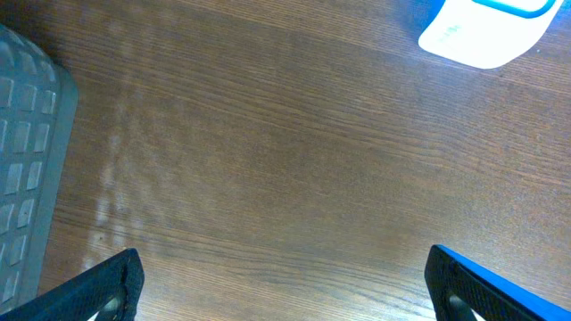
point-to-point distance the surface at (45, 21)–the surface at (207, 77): 18.8 cm
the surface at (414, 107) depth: 31.5 cm
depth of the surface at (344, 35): 31.3 cm
